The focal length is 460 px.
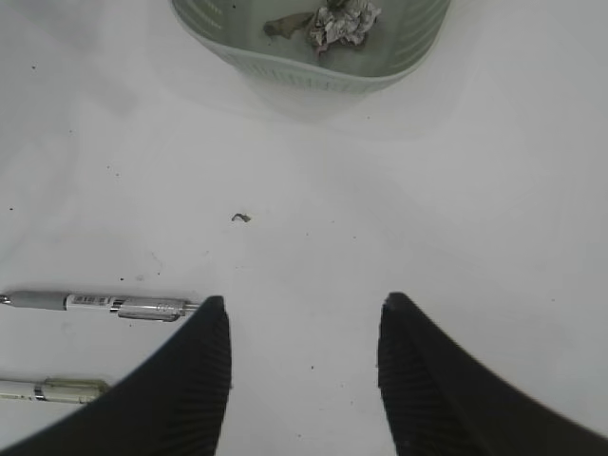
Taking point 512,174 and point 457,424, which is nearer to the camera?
point 457,424

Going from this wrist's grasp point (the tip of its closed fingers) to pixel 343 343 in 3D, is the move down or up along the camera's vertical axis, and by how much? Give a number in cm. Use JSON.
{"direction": "down", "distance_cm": 7.2}

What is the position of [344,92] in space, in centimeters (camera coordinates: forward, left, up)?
(33.3, -2.8, 8.4)

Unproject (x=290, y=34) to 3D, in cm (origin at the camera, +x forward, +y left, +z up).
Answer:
(33.4, 1.1, 12.5)

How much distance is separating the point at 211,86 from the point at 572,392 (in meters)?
0.344

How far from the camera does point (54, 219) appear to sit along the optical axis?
341mm

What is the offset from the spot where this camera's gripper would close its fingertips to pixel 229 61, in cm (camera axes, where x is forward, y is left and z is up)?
(16.6, 4.6, 11.6)

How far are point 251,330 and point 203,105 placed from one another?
0.167 m

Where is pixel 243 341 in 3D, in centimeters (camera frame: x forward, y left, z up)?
(34.1, 4.5, -9.6)

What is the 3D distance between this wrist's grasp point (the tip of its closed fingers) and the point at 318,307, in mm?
225

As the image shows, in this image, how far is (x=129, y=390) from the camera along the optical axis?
77mm

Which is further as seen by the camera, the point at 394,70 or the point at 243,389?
the point at 243,389

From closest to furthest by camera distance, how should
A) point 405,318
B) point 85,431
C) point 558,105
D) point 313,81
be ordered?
point 85,431 < point 405,318 < point 313,81 < point 558,105

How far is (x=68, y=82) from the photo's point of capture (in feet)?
1.111

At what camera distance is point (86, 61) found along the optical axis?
0.338 meters

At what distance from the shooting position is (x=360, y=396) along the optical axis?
341 millimetres

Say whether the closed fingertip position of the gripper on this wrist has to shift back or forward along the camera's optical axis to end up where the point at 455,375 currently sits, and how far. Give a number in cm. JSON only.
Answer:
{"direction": "back", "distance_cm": 4.1}

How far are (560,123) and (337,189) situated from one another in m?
0.167

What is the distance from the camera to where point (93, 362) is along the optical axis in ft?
1.124

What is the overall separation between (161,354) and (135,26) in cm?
31.0

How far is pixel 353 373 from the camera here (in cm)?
34.1

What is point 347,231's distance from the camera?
340mm

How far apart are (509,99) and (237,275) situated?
23.5 cm

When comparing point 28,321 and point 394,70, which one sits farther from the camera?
point 28,321

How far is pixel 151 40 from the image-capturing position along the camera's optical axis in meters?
0.338

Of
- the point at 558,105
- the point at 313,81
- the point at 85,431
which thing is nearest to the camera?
the point at 85,431
